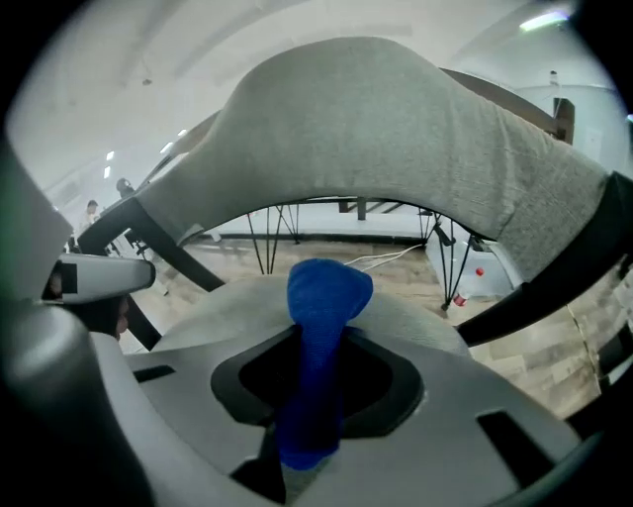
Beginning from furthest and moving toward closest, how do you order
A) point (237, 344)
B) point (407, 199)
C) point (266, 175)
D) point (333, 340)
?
point (266, 175) → point (407, 199) → point (333, 340) → point (237, 344)

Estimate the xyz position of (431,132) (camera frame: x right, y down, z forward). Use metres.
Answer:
(0.122, -0.130, 0.111)

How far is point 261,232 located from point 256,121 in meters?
1.073

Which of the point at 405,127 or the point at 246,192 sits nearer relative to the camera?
the point at 405,127

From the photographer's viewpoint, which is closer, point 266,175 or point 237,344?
point 237,344

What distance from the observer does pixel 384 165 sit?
0.167m

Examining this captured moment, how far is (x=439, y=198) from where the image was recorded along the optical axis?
138mm

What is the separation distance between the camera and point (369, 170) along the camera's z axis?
18.2 centimetres

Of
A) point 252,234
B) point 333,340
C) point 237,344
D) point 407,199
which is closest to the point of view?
point 237,344

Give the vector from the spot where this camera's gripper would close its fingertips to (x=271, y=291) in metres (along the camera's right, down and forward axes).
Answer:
(-0.062, 0.003, 0.107)

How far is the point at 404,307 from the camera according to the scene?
16.5 cm

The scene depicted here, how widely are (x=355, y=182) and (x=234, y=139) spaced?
20.0 centimetres

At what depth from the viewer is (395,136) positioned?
0.140m

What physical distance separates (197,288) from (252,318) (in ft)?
3.409

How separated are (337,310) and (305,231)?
3.222 feet

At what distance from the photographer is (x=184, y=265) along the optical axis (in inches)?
8.37

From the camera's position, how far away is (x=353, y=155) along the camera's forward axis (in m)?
0.182

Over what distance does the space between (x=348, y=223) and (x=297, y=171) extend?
848mm

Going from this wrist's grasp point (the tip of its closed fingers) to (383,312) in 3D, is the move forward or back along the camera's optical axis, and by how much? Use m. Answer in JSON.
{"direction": "forward", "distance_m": 0.055}

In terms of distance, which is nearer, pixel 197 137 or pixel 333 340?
pixel 333 340

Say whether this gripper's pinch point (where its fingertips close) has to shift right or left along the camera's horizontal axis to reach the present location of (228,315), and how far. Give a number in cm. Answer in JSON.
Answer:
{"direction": "left", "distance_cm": 11.7}

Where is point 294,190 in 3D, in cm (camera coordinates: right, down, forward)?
(-3.9, -10.4, 23.6)

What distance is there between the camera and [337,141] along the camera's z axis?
17.8 cm

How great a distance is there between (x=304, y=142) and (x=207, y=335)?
0.983 ft

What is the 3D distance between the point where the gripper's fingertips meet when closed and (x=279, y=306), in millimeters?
95

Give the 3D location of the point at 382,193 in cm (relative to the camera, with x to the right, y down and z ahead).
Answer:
(8.8, -8.3, 19.0)

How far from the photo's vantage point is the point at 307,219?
1.183 metres
